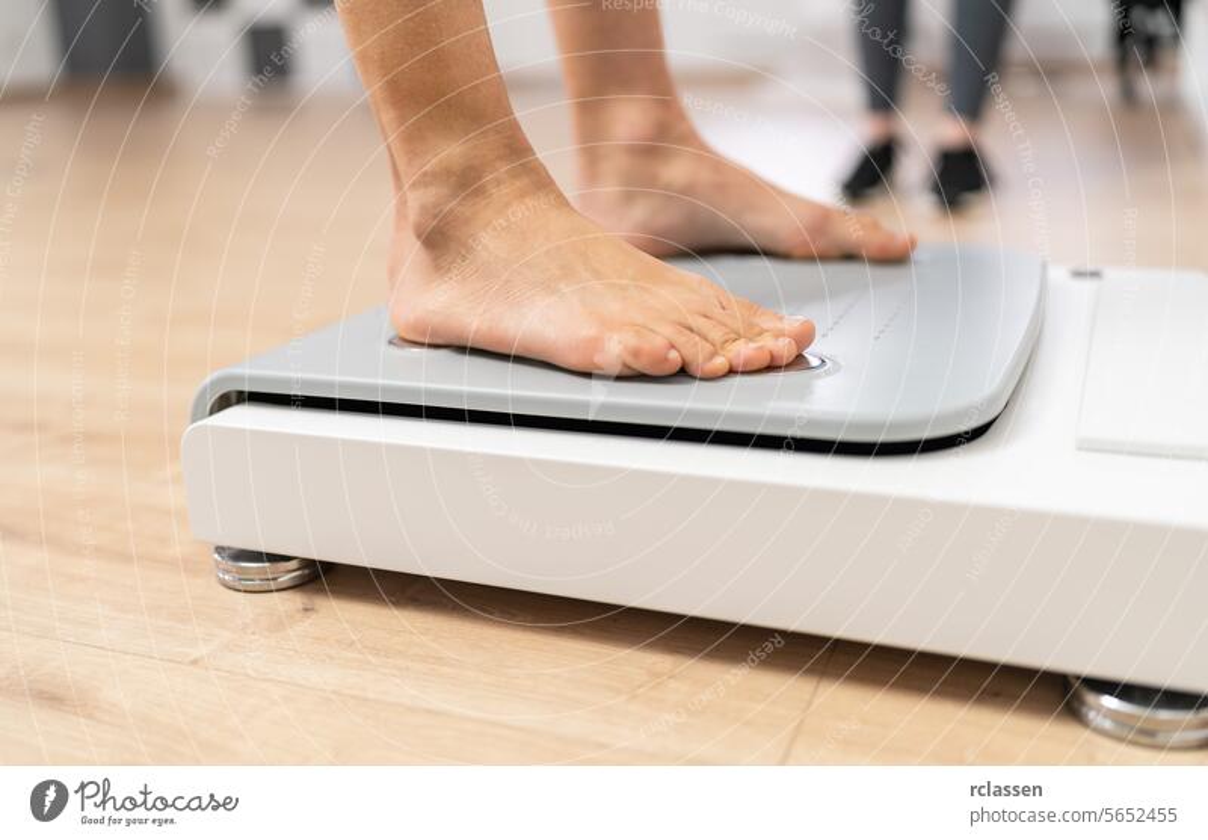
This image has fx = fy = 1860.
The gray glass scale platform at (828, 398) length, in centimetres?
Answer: 43.6 cm
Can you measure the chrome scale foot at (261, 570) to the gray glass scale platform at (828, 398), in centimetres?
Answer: 31.9 cm
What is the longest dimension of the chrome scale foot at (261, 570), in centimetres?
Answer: 5.6 cm
